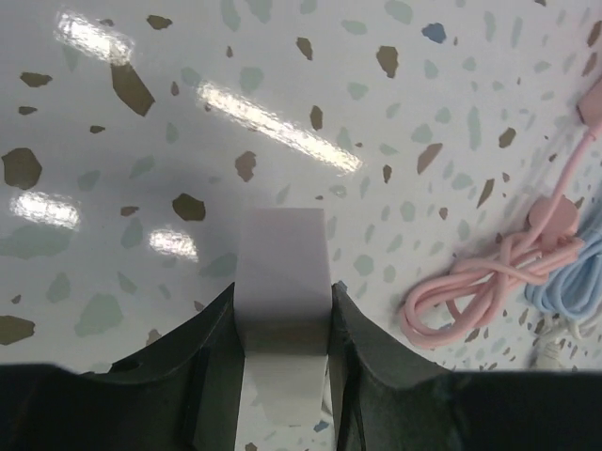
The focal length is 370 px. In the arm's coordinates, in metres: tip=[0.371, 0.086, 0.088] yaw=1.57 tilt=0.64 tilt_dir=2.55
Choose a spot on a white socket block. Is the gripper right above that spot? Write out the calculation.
White socket block: at (283, 295)
Going straight down, the gripper lands at: (286, 288)
Error right in the image ≈ -0.012 m
Error up in the image ≈ 0.014 m
Image right, in the arm's axes = (cos(yaw), sin(yaw)) = (cos(1.57), sin(1.57)) = (0.001, 1.000)
Image up, in the arm's axes = (-sin(yaw), cos(yaw)) = (-1.000, 0.001)
Move = error right × image right + error up × image up = -0.012 × (0.001, 1.000) + 0.014 × (-1.000, 0.001) = (-0.014, -0.012) m
Target = tip + move = (0.371, 0.086) + (-0.014, -0.012) = (0.357, 0.074) m
Distance to move = √((-0.014)² + (-0.012)²) = 0.018 m
Lined up (within 0.02 m)? 0.018 < 0.02, so yes
